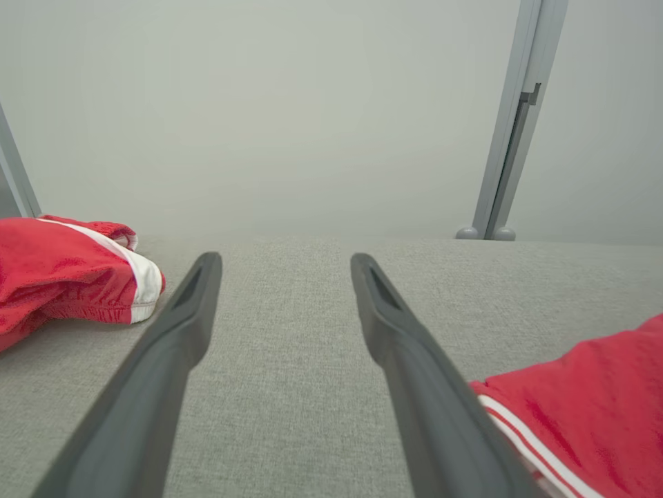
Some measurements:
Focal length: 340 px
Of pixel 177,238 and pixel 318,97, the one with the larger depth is pixel 318,97.
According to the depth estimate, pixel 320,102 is 22.9 inches from the camera.
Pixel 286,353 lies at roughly 9.2 inches from the camera.
